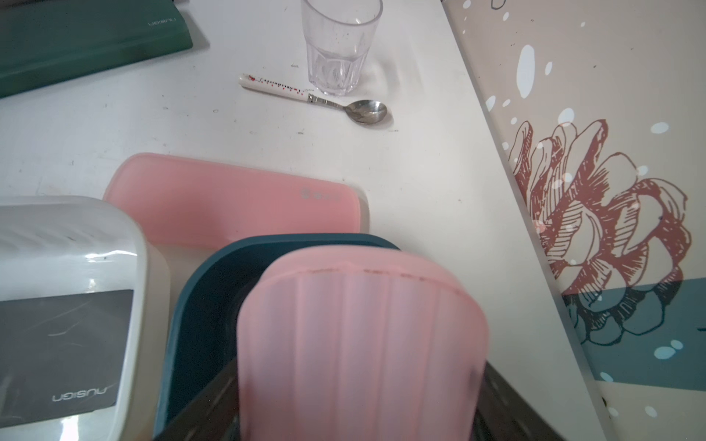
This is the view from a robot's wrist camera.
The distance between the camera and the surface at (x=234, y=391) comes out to 0.080 m.
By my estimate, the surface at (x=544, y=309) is 0.274 m from the camera.
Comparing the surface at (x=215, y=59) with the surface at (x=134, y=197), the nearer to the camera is the surface at (x=134, y=197).
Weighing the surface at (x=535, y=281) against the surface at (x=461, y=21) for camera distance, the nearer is the surface at (x=535, y=281).
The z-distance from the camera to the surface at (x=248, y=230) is 0.220 m.
